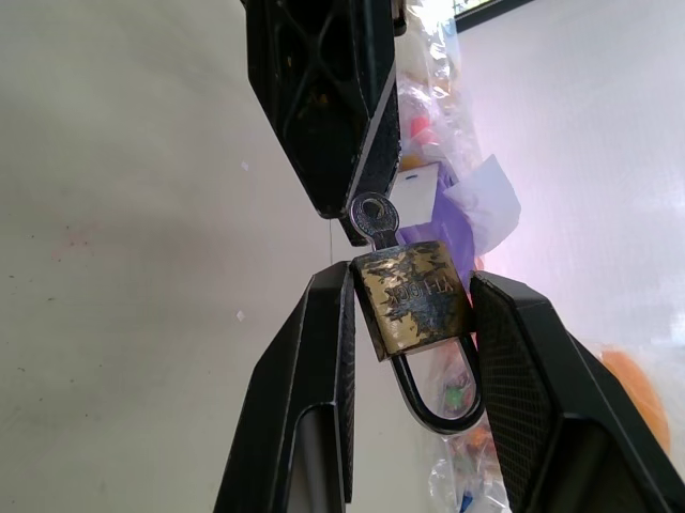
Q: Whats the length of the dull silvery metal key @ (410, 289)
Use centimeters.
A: close to 6 centimeters
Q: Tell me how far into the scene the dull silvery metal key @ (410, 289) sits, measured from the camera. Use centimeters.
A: Estimated at 10 centimeters.
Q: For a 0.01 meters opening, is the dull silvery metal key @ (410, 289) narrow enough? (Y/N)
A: N
